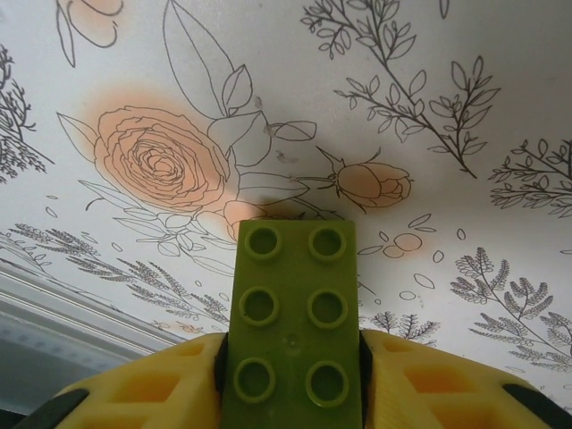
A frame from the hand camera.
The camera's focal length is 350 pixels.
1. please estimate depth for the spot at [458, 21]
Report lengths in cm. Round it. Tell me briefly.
In camera coordinates, the spot at [458, 21] has a depth of 6 cm.
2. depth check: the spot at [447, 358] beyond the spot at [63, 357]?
nope
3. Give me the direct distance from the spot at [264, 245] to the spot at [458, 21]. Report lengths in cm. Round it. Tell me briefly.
From the spot at [264, 245] to the spot at [458, 21] it is 6 cm.
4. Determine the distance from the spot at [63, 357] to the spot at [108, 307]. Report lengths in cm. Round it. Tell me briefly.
The real-world distance between the spot at [63, 357] and the spot at [108, 307] is approximately 13 cm.
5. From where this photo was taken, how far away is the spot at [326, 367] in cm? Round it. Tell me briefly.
From the lens, the spot at [326, 367] is about 8 cm away.
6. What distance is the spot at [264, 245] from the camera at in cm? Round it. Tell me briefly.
The distance between the lens and the spot at [264, 245] is 9 cm.
